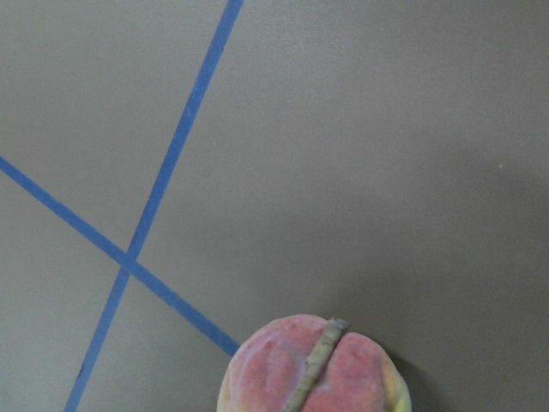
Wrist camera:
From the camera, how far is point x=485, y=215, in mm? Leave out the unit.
177
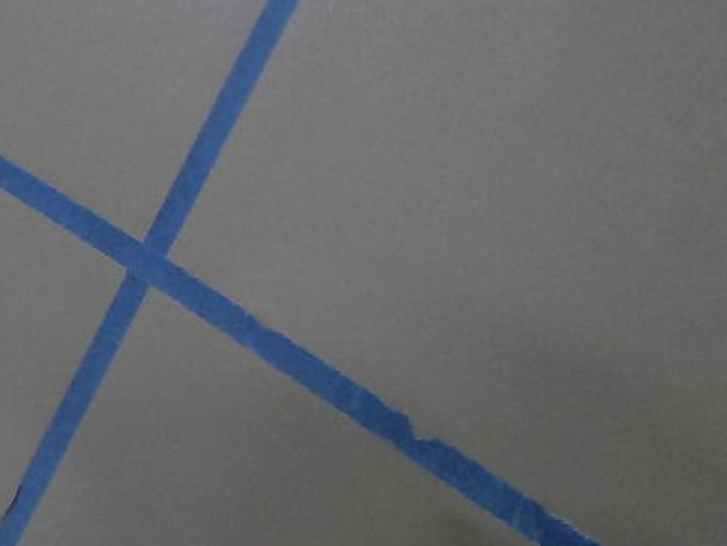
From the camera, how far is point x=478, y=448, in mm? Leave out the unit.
237
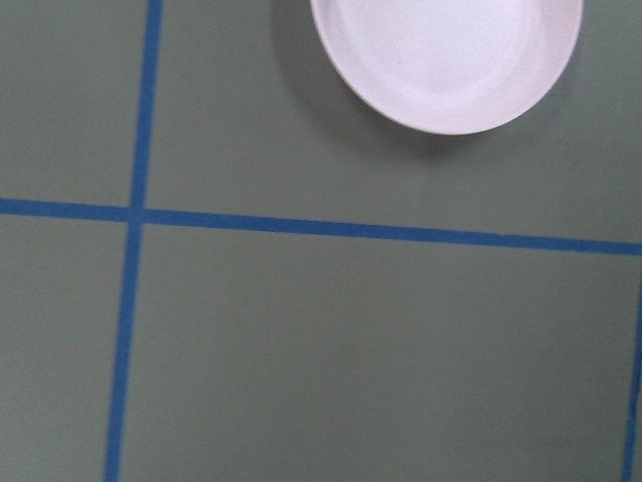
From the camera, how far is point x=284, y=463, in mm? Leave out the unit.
337
